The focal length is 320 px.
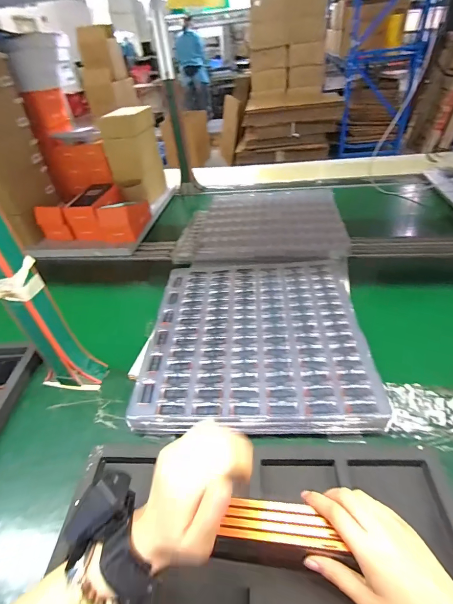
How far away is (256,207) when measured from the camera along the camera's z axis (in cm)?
100.9

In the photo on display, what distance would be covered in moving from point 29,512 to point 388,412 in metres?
0.532

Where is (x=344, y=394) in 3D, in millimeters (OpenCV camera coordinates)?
(180, 141, 485)

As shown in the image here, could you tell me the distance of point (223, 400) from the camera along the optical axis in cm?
49.3

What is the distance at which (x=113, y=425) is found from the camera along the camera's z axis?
1.784 ft

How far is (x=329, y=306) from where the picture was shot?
25.03 inches

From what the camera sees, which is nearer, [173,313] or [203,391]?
[203,391]

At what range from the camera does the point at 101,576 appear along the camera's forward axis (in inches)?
10.58

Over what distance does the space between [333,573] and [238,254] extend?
65.2 cm

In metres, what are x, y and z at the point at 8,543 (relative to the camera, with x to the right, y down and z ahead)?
(-0.293, 0.325, 0.429)

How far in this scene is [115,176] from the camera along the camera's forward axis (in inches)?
45.07

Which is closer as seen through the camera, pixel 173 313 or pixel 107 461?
pixel 107 461

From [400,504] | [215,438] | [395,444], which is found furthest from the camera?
[395,444]

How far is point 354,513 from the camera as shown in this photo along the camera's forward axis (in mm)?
329

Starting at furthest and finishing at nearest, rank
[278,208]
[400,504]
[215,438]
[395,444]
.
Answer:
[278,208] > [395,444] > [400,504] > [215,438]

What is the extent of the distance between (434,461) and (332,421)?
13.4 cm

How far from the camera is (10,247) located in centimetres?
44.1

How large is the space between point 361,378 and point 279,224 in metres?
0.537

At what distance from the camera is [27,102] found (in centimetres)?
101.3

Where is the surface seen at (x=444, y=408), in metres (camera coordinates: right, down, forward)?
(0.344, 0.168, 0.502)

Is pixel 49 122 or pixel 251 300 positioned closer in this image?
pixel 251 300

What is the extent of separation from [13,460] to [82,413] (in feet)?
0.375

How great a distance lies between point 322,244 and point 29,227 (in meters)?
0.920
